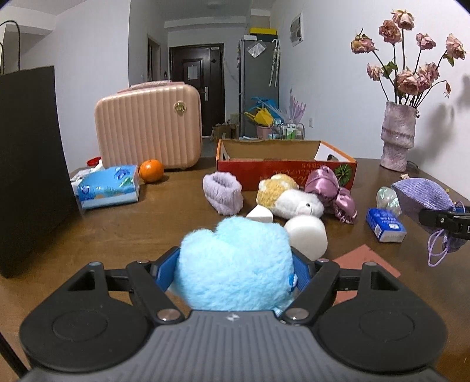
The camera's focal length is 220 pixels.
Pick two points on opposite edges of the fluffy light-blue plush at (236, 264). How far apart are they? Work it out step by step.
Actual size ≈ 6.9 cm
Opposite edges: (177, 260), (294, 268)
Size in the image = √((294 − 177)² + (268 − 260)²) = 117 px
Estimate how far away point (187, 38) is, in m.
3.775
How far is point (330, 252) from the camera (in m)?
0.294
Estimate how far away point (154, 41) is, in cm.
297.0
